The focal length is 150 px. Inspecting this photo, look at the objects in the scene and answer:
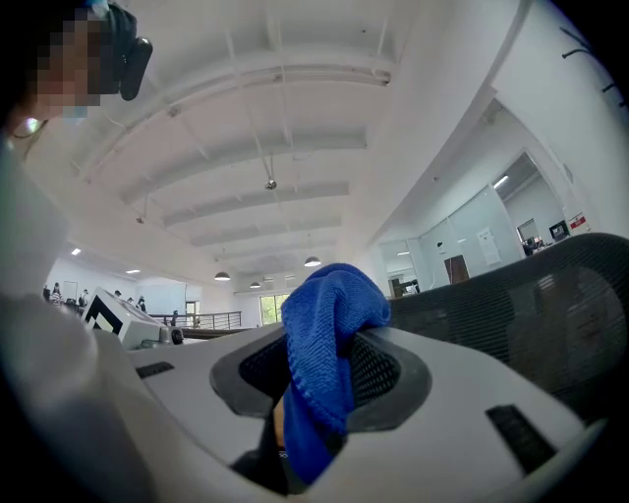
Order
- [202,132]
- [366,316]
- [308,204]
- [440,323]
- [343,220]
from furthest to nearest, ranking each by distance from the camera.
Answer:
[343,220] > [308,204] > [202,132] > [440,323] > [366,316]

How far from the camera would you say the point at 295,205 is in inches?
151.80

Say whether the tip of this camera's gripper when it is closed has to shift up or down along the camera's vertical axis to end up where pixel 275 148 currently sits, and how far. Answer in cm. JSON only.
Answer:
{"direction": "up", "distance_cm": 179.8}

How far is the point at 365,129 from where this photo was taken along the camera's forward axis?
210.1cm

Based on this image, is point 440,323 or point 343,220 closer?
point 440,323

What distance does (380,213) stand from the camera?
238.3 centimetres

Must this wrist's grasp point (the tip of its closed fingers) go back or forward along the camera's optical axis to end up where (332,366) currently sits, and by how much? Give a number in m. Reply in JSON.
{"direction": "back", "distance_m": 0.040}

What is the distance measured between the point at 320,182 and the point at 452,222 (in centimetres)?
317.2

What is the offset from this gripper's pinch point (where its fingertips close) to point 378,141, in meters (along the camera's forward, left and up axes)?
(1.826, -0.954, 1.739)

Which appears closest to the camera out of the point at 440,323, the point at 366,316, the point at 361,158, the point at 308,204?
the point at 366,316

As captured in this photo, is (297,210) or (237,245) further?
(237,245)

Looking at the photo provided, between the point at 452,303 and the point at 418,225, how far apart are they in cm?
442.7

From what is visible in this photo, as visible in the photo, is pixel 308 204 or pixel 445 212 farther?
pixel 308 204

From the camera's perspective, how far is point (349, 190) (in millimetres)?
3601

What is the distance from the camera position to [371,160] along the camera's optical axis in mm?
2296

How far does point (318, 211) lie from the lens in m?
4.253

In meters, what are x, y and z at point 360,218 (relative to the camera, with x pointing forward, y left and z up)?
(3.335, -0.973, 0.724)

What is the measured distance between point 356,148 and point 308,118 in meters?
1.018

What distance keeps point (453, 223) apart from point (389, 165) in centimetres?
224.5

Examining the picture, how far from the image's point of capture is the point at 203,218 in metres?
3.535

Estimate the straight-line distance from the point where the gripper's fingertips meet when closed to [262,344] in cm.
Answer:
4.5

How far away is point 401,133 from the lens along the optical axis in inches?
55.14

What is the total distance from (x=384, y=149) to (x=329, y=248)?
4.301 m

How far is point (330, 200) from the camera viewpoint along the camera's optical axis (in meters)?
3.908

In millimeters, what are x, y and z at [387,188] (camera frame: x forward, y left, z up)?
(2017, -1040, 924)

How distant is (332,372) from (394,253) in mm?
4242

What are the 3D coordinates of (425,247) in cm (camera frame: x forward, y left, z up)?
(363.6, -298.0, 7.6)
